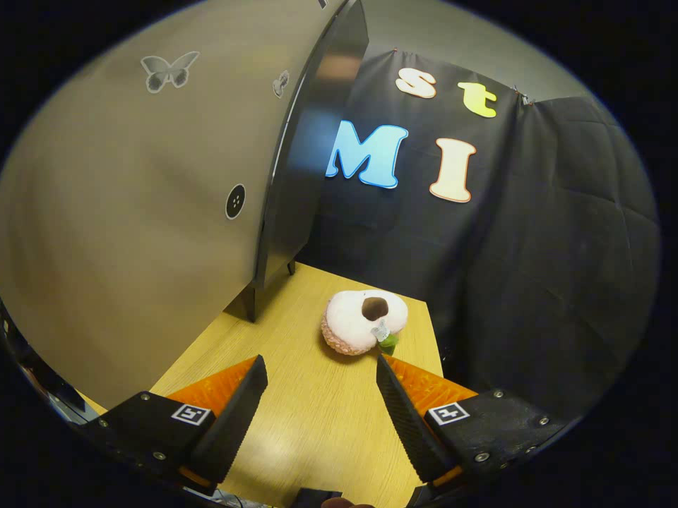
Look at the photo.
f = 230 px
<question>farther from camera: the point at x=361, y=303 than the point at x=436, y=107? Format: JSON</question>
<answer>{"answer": false}</answer>
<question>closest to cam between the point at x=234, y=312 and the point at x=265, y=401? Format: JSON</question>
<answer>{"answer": "point at x=265, y=401"}</answer>
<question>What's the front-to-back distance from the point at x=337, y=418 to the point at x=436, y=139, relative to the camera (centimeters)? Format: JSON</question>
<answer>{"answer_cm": 42.0}</answer>
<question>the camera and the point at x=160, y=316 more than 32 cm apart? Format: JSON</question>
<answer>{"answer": false}</answer>
